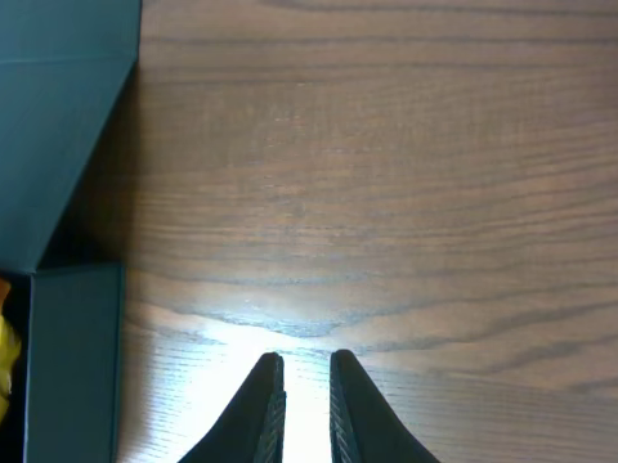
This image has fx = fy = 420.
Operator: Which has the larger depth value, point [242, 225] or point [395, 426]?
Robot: Point [242, 225] is deeper.
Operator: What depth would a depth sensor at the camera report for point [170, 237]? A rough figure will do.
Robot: The depth is 0.32m.
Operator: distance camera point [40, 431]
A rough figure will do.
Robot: It's about 0.27m away.
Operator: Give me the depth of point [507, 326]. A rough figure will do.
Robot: Its depth is about 0.25m.
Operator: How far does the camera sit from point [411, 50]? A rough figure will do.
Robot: That's 0.27m.
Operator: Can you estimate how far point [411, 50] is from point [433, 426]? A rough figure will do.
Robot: That's roughly 0.24m.
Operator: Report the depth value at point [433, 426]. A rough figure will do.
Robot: Approximately 0.27m.
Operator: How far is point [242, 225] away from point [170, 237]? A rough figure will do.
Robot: Roughly 0.06m in a straight line.
